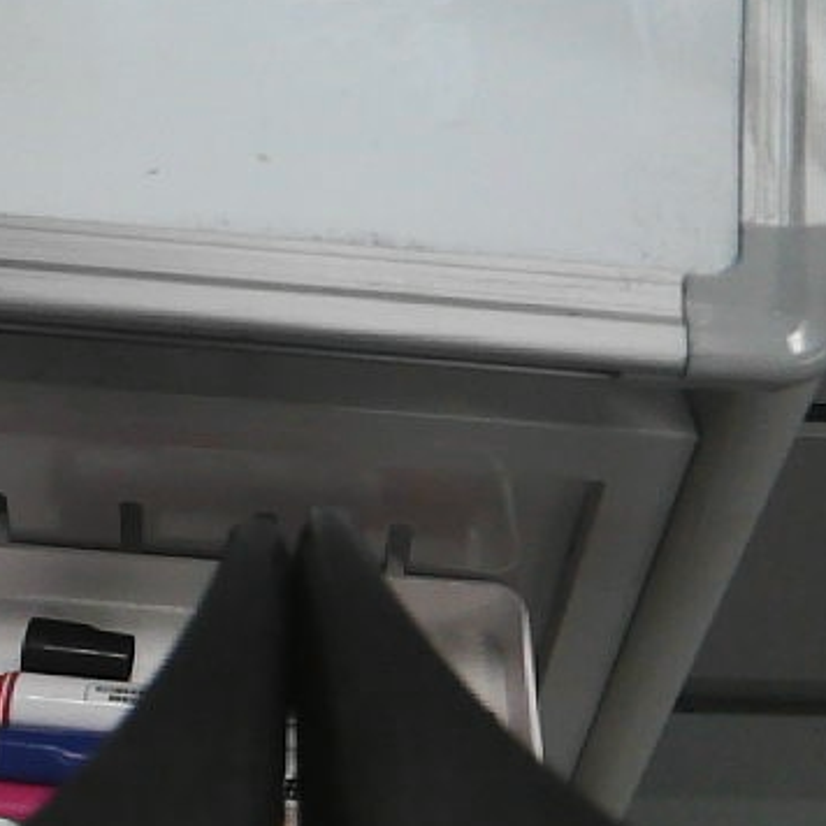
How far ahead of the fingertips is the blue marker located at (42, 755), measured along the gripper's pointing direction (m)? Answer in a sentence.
Counting only the direction the gripper points, the blue marker located at (42, 755) is ahead of the jaw tips by 0.148 m.
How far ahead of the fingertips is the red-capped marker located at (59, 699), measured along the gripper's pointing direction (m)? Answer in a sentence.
Counting only the direction the gripper points, the red-capped marker located at (59, 699) is ahead of the jaw tips by 0.165 m.
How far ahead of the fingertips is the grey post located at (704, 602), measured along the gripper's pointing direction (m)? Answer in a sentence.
Counting only the direction the gripper points, the grey post located at (704, 602) is ahead of the jaw tips by 0.171 m.
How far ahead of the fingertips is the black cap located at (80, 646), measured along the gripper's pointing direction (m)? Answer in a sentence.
Counting only the direction the gripper points, the black cap located at (80, 646) is ahead of the jaw tips by 0.180 m.
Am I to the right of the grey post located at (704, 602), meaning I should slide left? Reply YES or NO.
NO
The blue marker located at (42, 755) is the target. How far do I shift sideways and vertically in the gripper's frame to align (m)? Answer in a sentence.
To line the gripper up with the blue marker located at (42, 755) in its own frame, it should move 0.067 m to the left and 0.154 m down.
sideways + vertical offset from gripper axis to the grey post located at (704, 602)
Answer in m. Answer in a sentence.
The alignment correction needed for the grey post located at (704, 602) in the end effector's frame is 0.117 m to the right and 0.123 m down.
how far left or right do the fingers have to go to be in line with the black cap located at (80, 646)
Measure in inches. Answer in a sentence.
Taken left-right from the claw, the black cap located at (80, 646) is located 2.4 in to the left.
